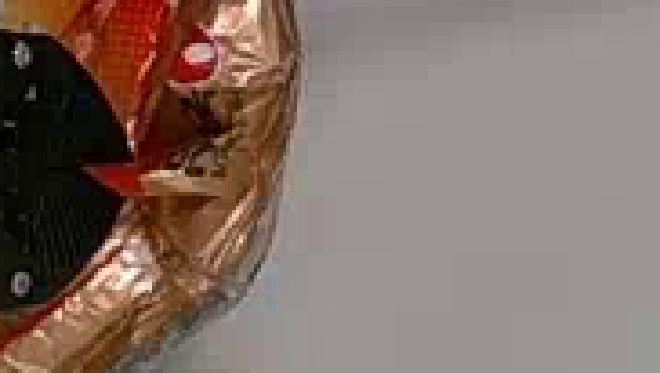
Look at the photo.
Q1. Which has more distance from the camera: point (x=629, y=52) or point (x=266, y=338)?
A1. Point (x=266, y=338), it's more distant.

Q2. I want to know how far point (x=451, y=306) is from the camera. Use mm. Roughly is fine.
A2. About 210 millimeters from the camera.

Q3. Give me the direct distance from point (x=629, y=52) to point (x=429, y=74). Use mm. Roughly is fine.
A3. Just about 56 millimeters.

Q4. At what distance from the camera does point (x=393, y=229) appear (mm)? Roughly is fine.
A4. Somewhere near 224 millimeters.

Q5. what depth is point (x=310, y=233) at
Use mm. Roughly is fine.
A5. Maybe 239 millimeters.

